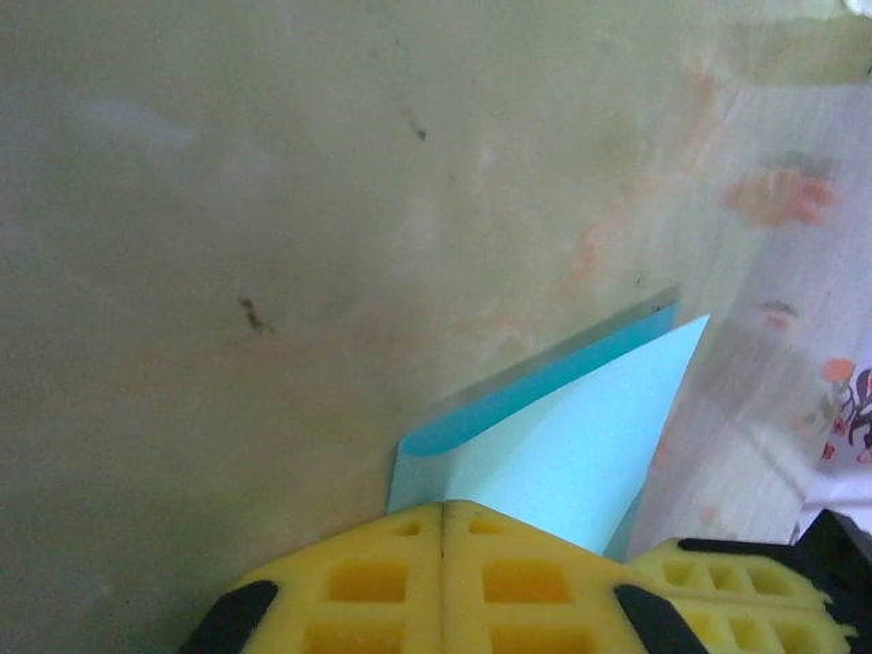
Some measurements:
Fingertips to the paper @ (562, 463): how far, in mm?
roughly 39mm
